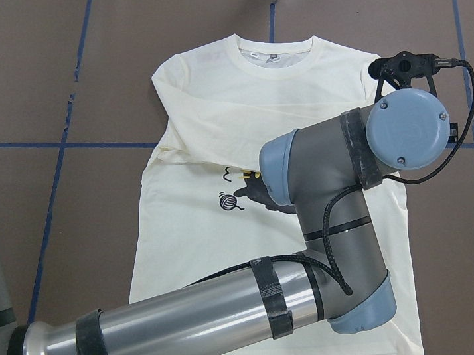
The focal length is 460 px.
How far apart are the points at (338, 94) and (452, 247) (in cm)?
36.9
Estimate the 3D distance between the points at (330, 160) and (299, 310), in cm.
15.1
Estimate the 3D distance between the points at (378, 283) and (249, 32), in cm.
70.4
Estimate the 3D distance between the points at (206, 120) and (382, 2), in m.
0.482
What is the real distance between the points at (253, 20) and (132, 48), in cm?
26.5
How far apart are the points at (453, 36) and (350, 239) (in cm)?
71.9
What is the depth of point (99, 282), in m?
0.799
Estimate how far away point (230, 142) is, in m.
0.892
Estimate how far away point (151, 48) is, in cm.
98.0
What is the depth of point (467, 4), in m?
1.027
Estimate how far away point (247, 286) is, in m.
0.452
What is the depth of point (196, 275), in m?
0.805
